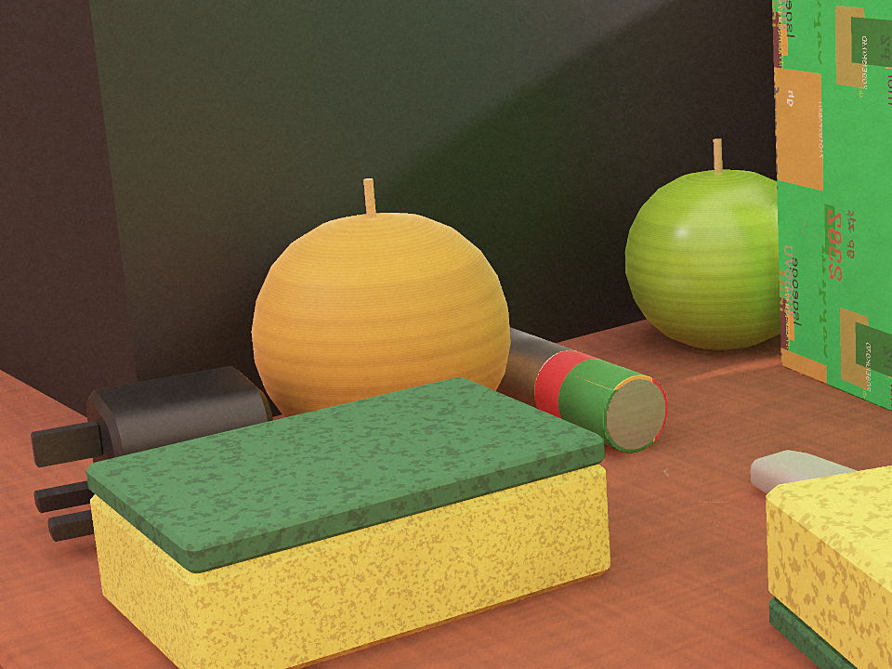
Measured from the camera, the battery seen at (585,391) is 18.2 in away.
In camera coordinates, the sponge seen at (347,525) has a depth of 13.7 in.
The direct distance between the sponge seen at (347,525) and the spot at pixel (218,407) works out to 3.3 in.
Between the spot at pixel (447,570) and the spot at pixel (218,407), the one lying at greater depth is the spot at pixel (218,407).
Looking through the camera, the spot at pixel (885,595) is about 11.8 in away.
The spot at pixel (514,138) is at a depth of 21.5 in.
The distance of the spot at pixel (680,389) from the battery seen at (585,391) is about 2.3 in.
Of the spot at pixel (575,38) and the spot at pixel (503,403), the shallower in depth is the spot at pixel (503,403).
